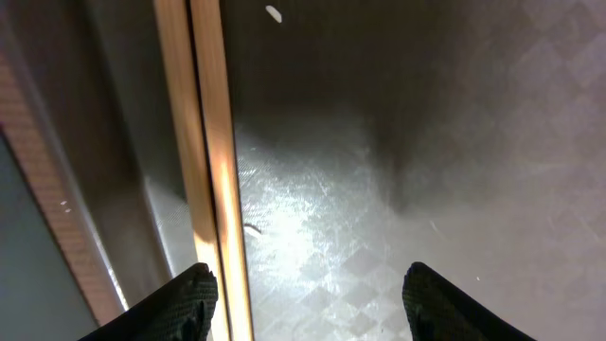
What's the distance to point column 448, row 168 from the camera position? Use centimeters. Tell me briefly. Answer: About 10.6 cm.
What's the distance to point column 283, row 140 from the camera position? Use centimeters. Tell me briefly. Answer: About 9.9 cm.
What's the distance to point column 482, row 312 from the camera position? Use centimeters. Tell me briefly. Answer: About 6.3 cm.
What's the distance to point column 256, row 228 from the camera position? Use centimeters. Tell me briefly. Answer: About 11.2 cm.
